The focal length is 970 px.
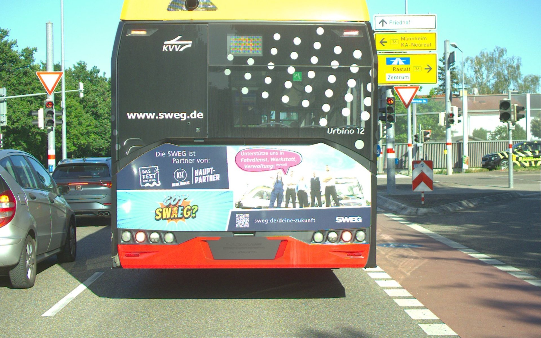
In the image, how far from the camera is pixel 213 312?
9.24 meters

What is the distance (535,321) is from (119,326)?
12.2 feet

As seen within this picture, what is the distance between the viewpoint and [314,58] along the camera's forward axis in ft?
29.6

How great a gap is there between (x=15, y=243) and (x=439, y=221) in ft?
39.6

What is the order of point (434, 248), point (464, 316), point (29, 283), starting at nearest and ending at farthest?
point (464, 316) → point (29, 283) → point (434, 248)

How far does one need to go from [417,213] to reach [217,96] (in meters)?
14.5

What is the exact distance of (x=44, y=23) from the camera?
29728 mm

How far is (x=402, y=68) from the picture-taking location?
1207 inches

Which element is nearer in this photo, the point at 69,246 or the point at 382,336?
the point at 382,336

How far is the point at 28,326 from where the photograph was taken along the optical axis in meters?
8.51

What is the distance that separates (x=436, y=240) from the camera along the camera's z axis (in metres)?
16.6

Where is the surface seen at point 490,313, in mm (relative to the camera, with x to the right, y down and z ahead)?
(2120, 1402, 9217)

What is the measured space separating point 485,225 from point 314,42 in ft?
38.1

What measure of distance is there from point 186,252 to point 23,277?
246 centimetres

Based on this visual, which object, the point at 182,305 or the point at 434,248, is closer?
the point at 182,305

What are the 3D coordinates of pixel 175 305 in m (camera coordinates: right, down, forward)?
(-0.91, 1.37, 9.48)

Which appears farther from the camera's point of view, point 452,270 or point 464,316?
point 452,270

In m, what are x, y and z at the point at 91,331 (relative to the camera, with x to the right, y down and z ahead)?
(-1.49, 1.39, 8.17)

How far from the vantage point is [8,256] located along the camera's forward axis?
10.4 m

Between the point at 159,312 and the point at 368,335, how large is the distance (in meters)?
2.16

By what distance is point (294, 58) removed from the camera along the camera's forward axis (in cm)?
905

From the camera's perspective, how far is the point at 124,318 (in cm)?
884

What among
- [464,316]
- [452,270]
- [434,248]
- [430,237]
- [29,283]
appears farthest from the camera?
[430,237]
